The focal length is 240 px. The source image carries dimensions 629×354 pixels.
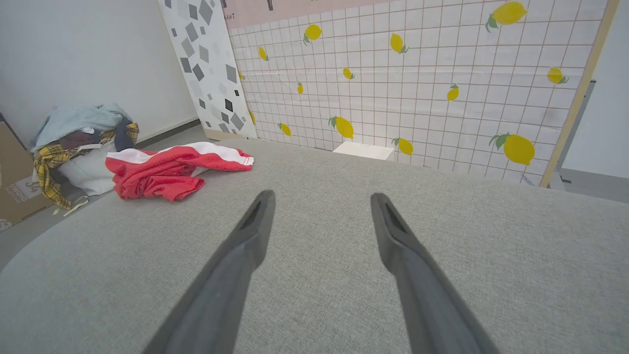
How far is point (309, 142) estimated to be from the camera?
3.776ft

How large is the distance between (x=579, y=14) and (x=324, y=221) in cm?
73.7

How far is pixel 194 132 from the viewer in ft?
6.12

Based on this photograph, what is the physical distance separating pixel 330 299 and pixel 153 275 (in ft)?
0.67

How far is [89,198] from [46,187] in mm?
194

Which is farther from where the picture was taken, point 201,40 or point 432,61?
point 201,40

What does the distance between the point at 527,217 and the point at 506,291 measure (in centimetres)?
11.8

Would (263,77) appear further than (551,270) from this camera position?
Yes

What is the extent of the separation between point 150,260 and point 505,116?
0.87 metres

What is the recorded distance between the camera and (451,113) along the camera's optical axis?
75.2cm

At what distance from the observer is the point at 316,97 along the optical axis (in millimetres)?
1011

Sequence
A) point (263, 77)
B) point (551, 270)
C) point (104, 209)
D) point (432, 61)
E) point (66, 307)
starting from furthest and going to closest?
point (263, 77) > point (432, 61) > point (104, 209) > point (66, 307) > point (551, 270)

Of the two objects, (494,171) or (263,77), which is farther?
(263,77)

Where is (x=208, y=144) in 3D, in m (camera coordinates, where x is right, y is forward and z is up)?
(-0.200, 0.456, 0.057)

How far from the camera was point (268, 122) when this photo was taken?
125.4 centimetres

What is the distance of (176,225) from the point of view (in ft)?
1.09

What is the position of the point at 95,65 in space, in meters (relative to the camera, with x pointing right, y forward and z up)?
(-1.351, 1.438, 0.674)

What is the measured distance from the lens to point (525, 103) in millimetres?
634

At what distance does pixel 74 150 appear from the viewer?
1123mm

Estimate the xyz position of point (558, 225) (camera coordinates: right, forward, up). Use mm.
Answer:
(261, 251, -54)

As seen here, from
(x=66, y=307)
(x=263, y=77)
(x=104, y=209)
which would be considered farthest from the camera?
(x=263, y=77)

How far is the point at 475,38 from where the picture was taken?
63.2 cm

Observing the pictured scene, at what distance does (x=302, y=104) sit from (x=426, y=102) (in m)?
0.51
